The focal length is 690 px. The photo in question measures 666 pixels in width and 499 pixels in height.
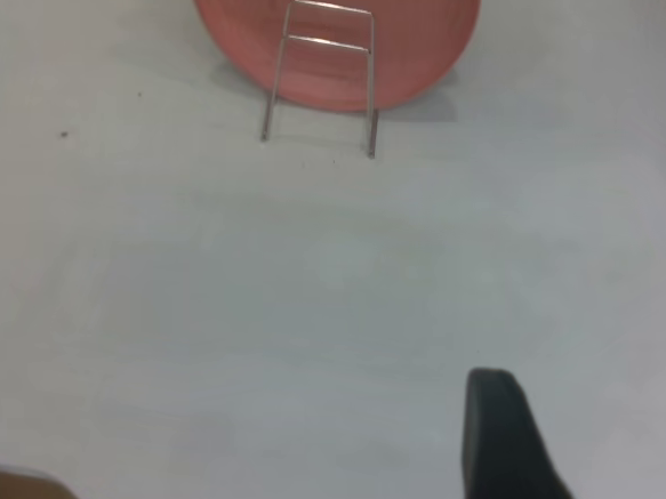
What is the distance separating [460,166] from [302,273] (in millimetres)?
158

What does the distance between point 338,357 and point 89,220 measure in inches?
7.91

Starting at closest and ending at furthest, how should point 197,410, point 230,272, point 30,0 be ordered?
point 197,410 < point 230,272 < point 30,0

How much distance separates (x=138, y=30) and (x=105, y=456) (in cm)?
35.8

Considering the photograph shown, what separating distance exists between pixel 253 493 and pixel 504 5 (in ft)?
1.58

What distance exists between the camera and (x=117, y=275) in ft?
1.54

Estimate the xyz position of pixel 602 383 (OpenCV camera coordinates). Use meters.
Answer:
(0.175, 0.087, 0.458)

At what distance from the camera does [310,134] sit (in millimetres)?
547

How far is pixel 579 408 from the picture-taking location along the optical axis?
44.7 centimetres

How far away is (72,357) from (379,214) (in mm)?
232

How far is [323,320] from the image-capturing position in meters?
0.47

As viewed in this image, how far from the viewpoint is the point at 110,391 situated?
0.43 metres

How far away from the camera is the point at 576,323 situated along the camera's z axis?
479 millimetres

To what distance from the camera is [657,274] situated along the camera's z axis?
1.653 feet

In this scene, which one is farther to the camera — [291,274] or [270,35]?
[270,35]

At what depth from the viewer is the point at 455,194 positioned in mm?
527

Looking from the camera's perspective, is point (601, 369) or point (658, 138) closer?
point (601, 369)

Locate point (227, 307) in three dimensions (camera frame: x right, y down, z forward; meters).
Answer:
(-0.070, 0.039, 0.465)

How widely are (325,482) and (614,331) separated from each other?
222 mm

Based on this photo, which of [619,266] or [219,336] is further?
[619,266]

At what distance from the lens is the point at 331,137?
0.55 m

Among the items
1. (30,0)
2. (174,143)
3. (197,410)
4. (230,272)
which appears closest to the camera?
(197,410)

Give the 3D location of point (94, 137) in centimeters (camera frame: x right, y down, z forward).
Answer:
(-18.1, -8.5, 52.9)
